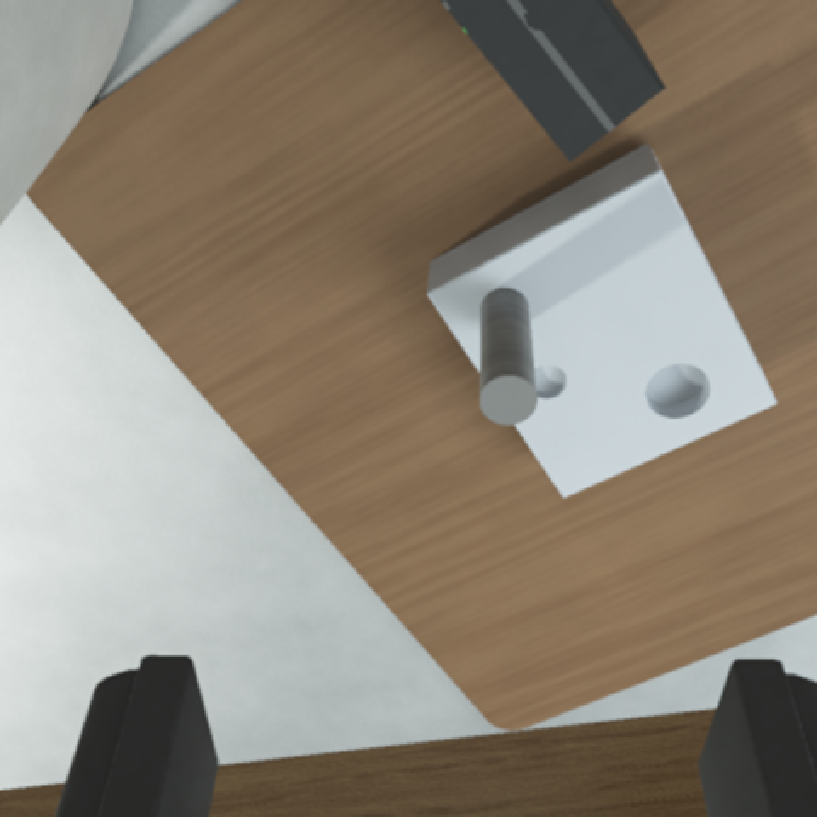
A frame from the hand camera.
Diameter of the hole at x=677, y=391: 1.7 cm
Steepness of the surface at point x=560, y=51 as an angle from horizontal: 0 degrees
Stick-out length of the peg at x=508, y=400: 4.2 cm
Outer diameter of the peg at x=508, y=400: 1.2 cm
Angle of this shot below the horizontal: 57 degrees
